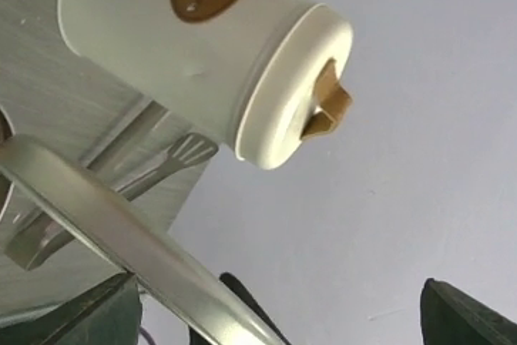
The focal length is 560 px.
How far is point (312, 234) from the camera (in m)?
0.799
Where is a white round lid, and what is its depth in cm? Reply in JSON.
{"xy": [284, 101], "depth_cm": 30.8}
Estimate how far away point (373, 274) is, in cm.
78.9
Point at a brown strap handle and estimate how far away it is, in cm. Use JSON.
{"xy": [332, 97], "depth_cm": 34.2}
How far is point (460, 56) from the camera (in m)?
0.773
